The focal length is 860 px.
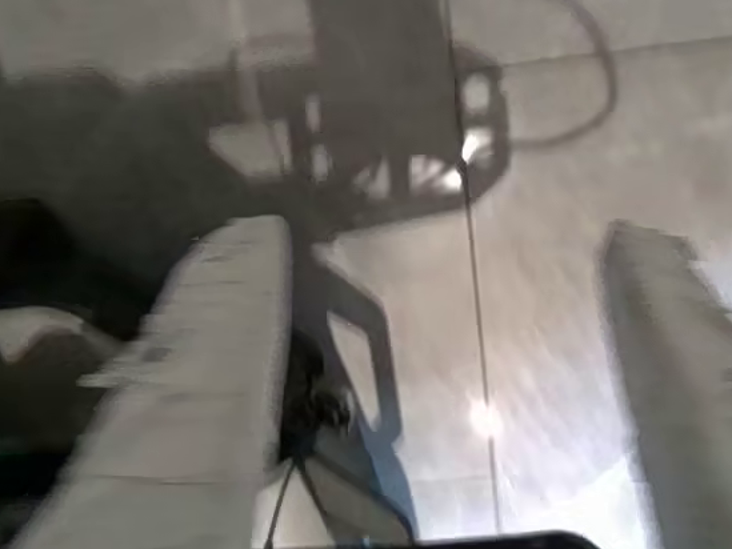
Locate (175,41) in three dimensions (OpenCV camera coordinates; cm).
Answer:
(-15.3, -18.5, 68.7)

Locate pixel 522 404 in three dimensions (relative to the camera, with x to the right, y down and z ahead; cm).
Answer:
(14.7, 12.4, 81.2)

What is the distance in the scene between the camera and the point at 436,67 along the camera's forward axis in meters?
0.689

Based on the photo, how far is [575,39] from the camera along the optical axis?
0.677m

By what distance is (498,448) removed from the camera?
0.833 m

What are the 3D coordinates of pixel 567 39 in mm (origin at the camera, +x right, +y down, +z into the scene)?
(158, -185, 677)

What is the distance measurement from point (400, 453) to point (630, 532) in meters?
0.257

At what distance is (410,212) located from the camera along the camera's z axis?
0.739m

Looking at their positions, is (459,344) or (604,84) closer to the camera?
(604,84)

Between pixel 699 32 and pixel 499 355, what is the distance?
1.055ft

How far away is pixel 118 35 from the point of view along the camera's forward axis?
2.253 feet

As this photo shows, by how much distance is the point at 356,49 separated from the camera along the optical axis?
68.6 centimetres

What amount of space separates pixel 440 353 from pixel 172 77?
1.107 ft

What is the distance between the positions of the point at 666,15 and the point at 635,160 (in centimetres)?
11.7

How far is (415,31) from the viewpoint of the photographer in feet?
2.227

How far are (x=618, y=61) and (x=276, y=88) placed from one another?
274 millimetres

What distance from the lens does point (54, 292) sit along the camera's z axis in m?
0.526

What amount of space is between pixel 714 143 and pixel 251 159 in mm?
385

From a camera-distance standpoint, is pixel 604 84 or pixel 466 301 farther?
pixel 466 301

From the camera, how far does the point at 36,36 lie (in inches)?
27.12

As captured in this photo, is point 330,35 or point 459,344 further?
point 459,344
